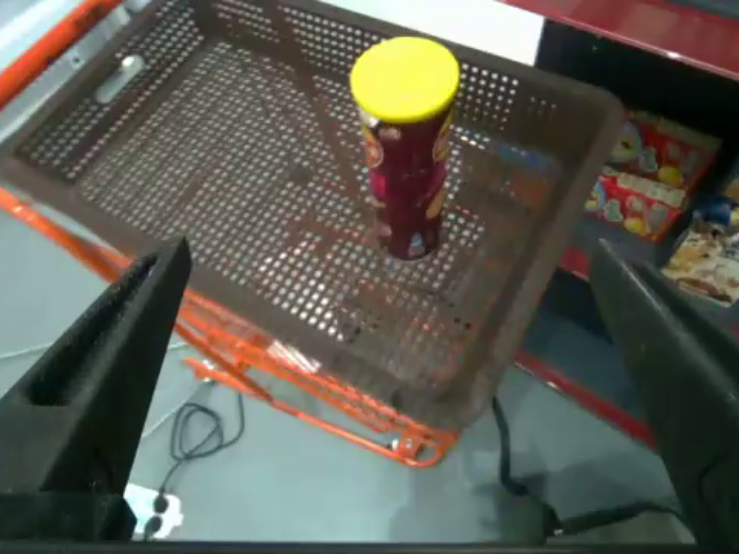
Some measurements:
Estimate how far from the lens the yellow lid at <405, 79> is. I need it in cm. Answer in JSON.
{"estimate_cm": 34.7}
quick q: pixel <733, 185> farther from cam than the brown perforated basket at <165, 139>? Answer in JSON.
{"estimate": true}
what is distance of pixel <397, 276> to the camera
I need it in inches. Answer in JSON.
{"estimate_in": 20.9}
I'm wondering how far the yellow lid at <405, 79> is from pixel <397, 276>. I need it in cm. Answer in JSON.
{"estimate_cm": 22.8}
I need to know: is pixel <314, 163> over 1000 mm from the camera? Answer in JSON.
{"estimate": false}
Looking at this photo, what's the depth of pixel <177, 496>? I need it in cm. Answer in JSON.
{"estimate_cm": 117.1}
